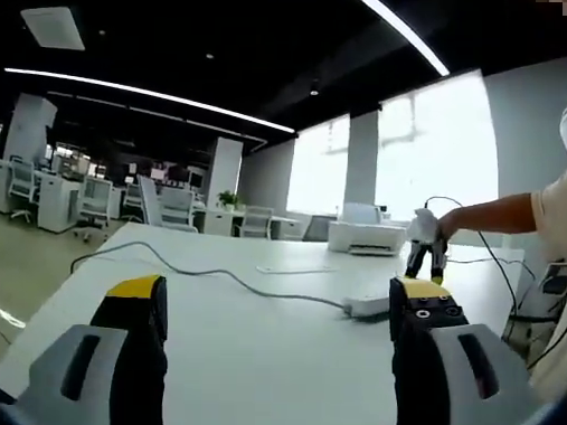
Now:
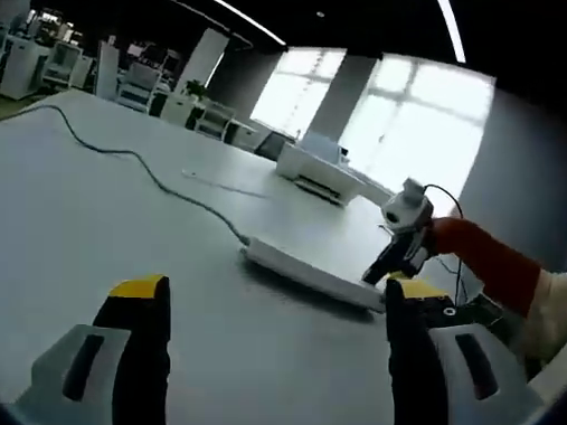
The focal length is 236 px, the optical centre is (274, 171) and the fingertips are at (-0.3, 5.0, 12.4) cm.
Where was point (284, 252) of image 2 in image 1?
[372, 299]
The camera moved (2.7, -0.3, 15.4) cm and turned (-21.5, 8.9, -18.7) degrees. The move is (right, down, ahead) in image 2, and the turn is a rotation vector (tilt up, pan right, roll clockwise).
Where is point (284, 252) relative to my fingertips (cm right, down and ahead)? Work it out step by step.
In image 1: (372, 299)
Lens distortion: too large to triangulate
Estimated depth ~ 28.4 cm
Right of the camera ~ 1.3 cm
Down from the camera ~ 10.2 cm
Offset = (right, down, depth) - fingertips = (1.3, 10.2, 28.4) - (-0.3, 5.0, 12.4) = (1.6, 5.2, 16.0) cm
Would the fingertips close on that exact spot? no
